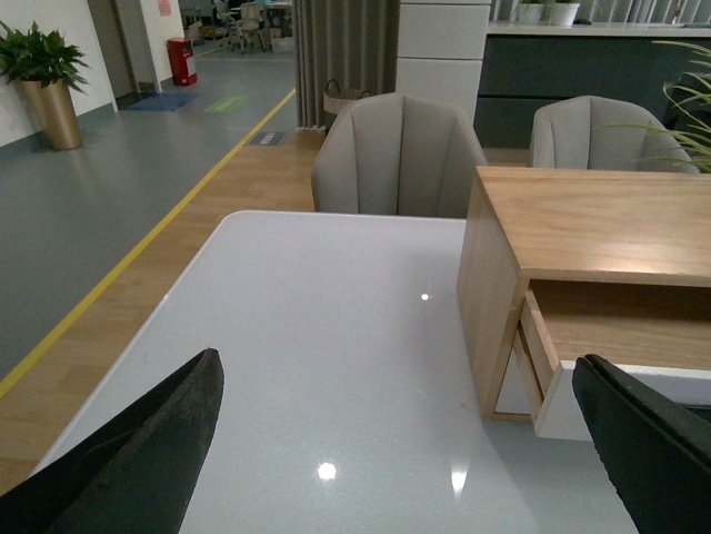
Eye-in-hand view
Tell me which of the surface at (140,477) and the surface at (448,307) sits nearer to the lens. Answer: The surface at (140,477)
how far away is the surface at (117,441) from the camera in this shot
Roughly is fine. Answer: Roughly 7 cm
closer one? the surface at (207,364) / the surface at (112,373) Answer: The surface at (207,364)
camera to the surface at (507,426) distance pls
Roughly is fine. Answer: Roughly 50 cm
what is distance of the surface at (398,140) to the camera
Roughly is fine. Answer: Roughly 106 cm
How far is it from the surface at (140,477) over to the surface at (398,140)? Roughly is fine. Answer: Roughly 105 cm
